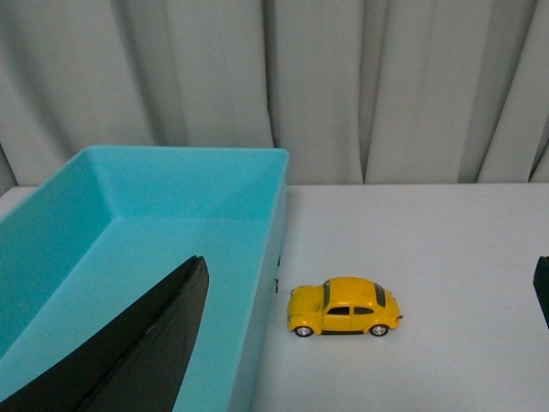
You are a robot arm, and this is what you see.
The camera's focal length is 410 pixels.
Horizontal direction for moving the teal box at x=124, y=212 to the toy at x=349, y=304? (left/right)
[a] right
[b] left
a

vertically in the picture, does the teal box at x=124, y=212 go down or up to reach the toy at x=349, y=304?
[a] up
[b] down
b

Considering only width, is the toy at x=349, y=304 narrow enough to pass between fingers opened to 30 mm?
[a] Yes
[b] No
b

